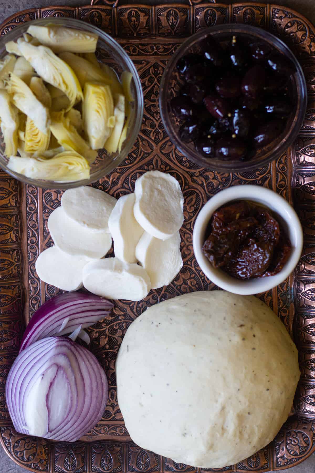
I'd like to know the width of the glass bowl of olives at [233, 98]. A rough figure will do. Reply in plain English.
Looks like 11 cm.

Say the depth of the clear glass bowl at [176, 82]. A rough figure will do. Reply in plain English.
40 cm or so.

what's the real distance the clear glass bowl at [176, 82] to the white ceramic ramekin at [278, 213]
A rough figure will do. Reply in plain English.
It's about 13 cm.

